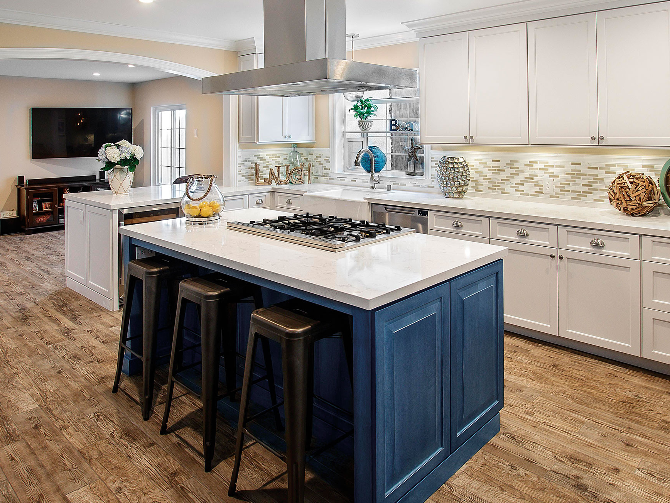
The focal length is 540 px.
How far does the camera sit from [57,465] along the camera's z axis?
235 cm

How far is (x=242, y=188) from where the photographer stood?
592 cm

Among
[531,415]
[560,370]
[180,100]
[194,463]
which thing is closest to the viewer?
[194,463]

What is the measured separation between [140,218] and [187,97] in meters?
4.27

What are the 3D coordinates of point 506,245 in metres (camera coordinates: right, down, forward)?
(1.21, -0.04, 3.92)

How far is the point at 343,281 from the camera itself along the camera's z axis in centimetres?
203

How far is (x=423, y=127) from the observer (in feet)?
15.7

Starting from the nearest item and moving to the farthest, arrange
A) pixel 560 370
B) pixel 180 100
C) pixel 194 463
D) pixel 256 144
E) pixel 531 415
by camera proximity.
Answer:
pixel 194 463, pixel 531 415, pixel 560 370, pixel 256 144, pixel 180 100

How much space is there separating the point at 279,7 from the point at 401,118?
2.79 meters

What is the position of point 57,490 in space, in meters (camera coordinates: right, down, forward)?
(-1.13, 0.97, 2.17)

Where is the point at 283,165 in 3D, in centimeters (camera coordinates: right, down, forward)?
(-62, -105, 657)

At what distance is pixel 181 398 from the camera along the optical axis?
9.89 feet

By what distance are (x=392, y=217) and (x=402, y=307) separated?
8.95ft

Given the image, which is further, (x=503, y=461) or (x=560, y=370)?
(x=560, y=370)

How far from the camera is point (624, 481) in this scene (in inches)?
90.9

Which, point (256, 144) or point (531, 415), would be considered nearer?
point (531, 415)

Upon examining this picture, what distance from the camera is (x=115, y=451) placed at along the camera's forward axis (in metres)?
2.46

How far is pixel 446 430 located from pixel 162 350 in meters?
1.92

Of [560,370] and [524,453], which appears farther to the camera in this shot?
[560,370]

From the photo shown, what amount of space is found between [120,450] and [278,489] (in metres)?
0.80

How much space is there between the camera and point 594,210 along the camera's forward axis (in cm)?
396

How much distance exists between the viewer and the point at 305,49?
2865 millimetres

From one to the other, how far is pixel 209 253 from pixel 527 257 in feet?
7.59
